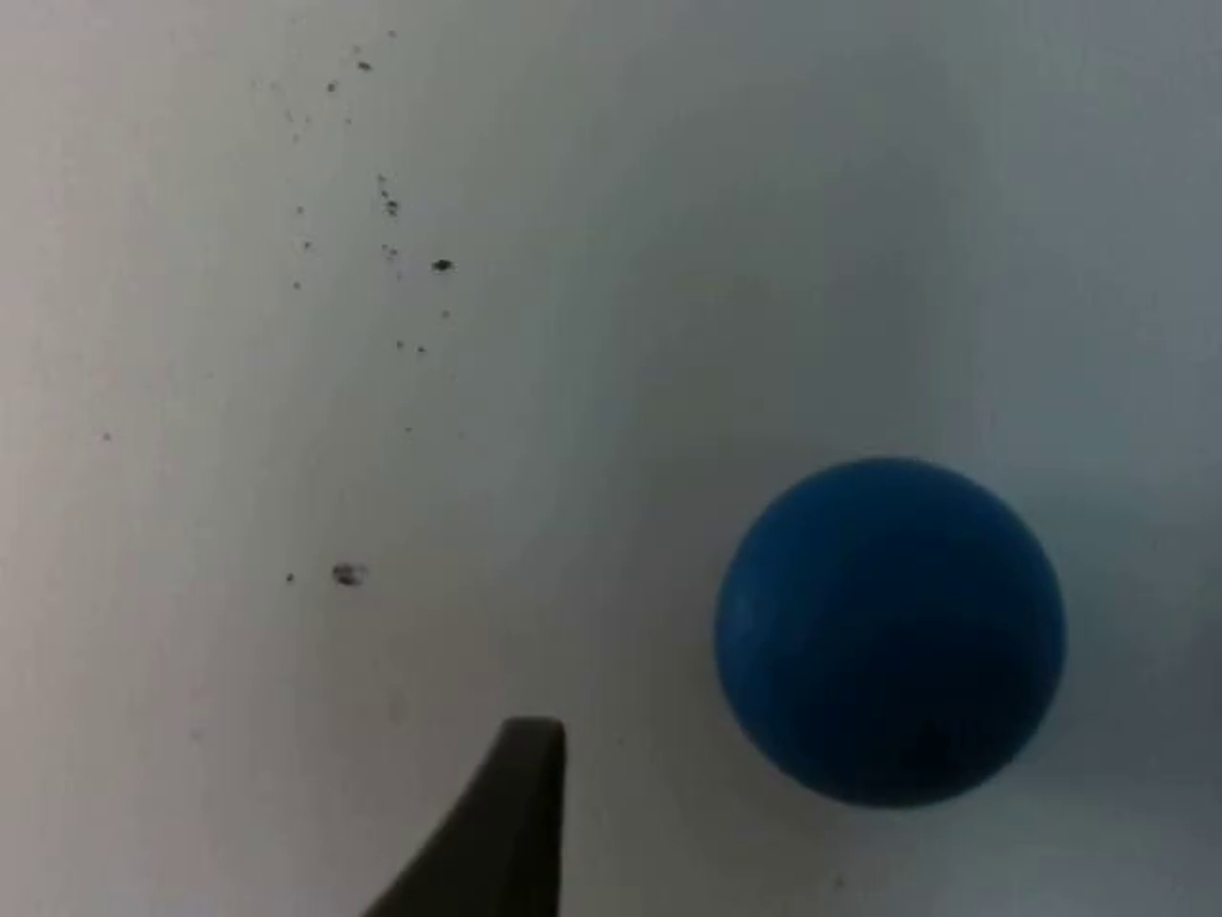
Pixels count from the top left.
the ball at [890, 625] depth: 13.6 centimetres.
